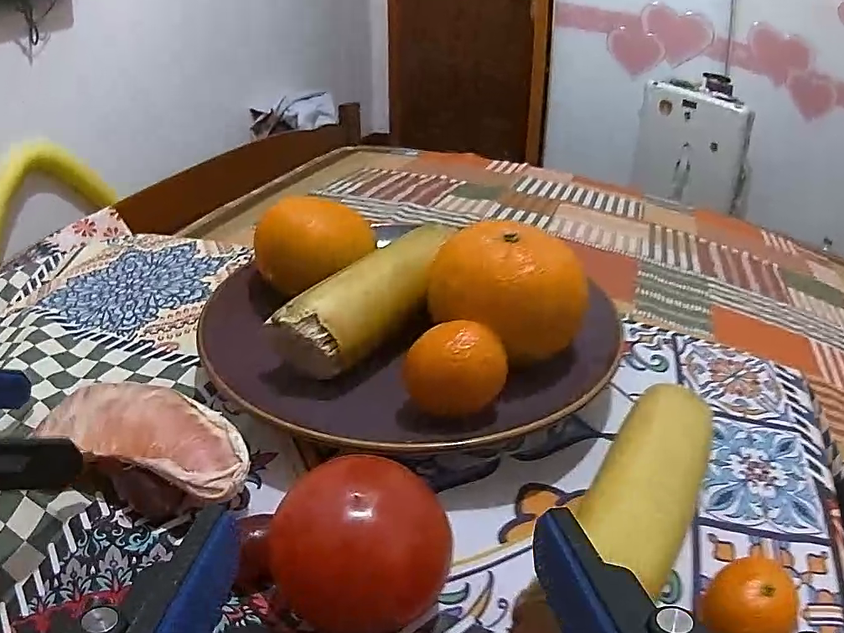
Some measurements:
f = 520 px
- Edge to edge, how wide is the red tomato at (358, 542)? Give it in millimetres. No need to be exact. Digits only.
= 46
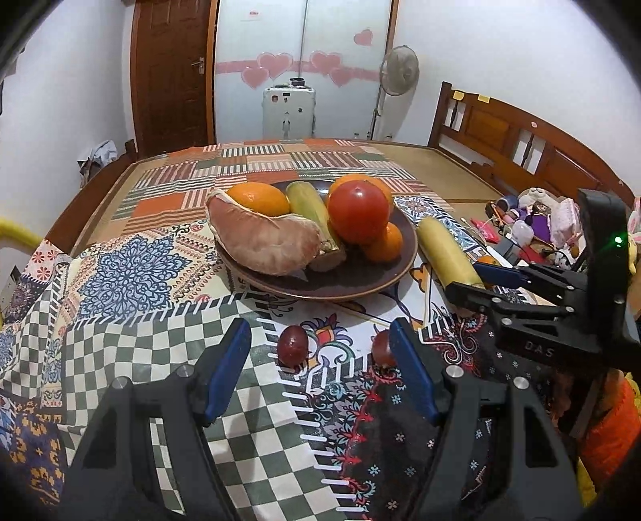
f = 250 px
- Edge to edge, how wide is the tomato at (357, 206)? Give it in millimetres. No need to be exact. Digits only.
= 45
